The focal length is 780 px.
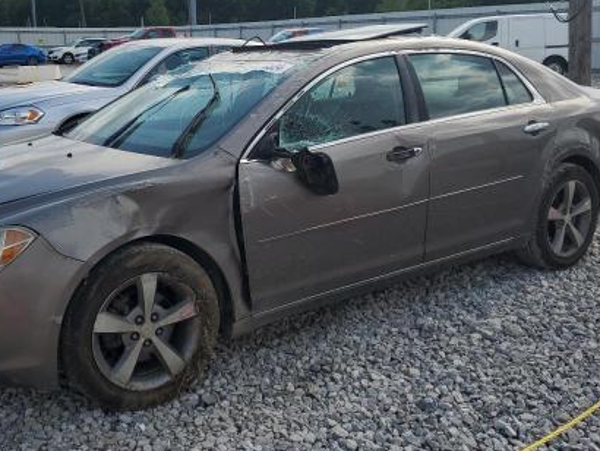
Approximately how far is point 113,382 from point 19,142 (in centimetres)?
178

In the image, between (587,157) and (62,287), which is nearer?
(62,287)

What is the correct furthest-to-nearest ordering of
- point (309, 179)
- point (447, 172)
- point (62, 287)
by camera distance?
1. point (447, 172)
2. point (309, 179)
3. point (62, 287)

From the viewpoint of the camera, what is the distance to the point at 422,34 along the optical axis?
480cm

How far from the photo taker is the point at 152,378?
3314 millimetres

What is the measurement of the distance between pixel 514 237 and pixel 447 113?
950 millimetres

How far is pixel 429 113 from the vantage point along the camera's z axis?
429 centimetres

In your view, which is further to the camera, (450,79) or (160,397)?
(450,79)

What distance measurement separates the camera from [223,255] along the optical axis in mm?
3458

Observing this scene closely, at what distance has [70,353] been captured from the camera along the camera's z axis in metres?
3.06

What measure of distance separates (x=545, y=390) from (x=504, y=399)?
0.72 feet

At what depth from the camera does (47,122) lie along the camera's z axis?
766 cm

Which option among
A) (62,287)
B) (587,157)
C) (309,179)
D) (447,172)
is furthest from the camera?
(587,157)

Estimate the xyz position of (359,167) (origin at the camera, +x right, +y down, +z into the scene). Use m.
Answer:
(0.29, -0.29, 3.87)

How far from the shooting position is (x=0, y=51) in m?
39.5

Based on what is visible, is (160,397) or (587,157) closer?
(160,397)

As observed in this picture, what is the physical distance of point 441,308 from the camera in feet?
15.0

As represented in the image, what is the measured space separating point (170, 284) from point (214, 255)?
10.2 inches

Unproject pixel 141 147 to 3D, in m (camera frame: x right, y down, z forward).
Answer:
(-0.78, -0.38, 3.75)

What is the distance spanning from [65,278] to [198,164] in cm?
81

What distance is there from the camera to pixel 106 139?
4002 millimetres

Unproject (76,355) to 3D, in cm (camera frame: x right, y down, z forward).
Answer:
(-89, 52, 306)

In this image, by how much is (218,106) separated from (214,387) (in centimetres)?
136
